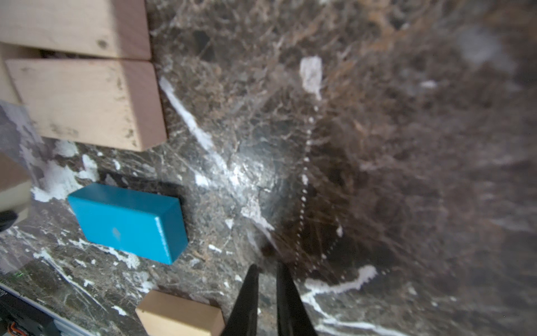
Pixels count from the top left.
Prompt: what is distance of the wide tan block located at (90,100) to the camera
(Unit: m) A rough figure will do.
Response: roughly 0.07 meters

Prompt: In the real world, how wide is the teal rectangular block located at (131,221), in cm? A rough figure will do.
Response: roughly 3 centimeters

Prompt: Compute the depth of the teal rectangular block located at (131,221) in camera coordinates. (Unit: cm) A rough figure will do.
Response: roughly 9 centimeters

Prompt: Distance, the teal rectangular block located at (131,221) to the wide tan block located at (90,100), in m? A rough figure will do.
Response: roughly 0.05 meters

